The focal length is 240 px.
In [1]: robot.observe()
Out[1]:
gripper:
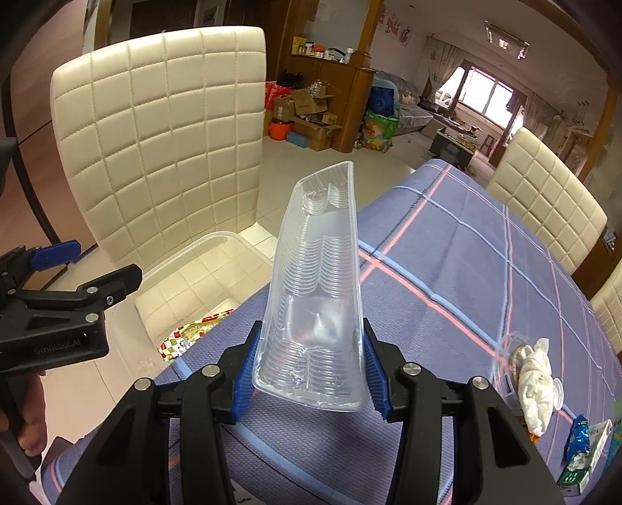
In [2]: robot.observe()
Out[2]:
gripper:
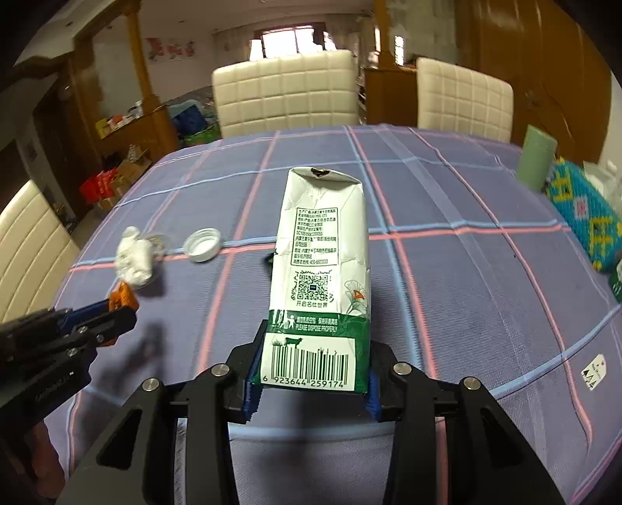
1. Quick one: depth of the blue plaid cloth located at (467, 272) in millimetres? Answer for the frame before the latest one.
about 216 millimetres
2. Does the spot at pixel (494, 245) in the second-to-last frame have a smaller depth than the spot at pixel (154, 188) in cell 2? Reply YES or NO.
YES
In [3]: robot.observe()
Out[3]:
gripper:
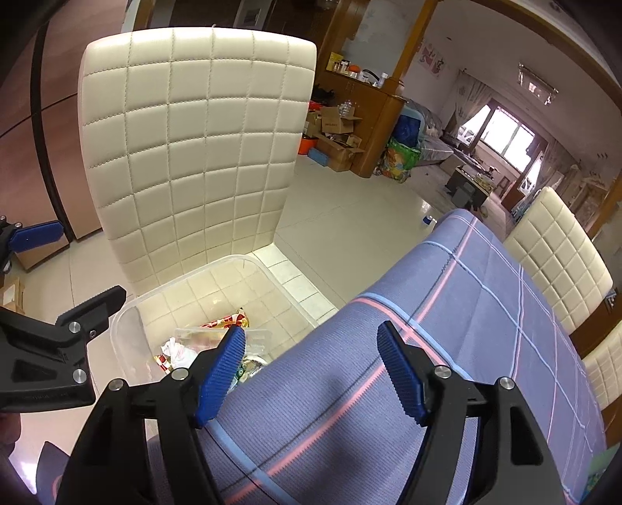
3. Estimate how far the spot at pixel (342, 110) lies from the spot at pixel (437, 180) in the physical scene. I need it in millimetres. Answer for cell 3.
about 1989 millimetres
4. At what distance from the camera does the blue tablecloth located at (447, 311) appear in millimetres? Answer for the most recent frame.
about 217 millimetres
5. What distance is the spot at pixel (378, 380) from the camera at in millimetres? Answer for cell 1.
about 75 millimetres
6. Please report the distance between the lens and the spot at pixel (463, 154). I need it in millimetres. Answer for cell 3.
about 3970 millimetres
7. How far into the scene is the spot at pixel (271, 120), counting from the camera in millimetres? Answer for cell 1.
about 1957 millimetres
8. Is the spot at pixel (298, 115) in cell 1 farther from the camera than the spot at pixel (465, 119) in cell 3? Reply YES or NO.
NO
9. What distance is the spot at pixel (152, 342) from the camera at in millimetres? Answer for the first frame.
about 360 millimetres
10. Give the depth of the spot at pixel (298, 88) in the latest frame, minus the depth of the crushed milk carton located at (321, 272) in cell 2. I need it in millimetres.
237 millimetres
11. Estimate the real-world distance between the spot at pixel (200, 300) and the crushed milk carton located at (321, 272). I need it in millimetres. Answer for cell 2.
about 141 millimetres
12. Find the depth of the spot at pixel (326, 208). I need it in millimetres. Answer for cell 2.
about 105 millimetres
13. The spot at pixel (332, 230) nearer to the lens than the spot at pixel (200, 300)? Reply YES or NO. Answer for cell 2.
YES
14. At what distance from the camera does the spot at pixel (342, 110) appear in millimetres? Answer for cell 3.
about 1744 millimetres
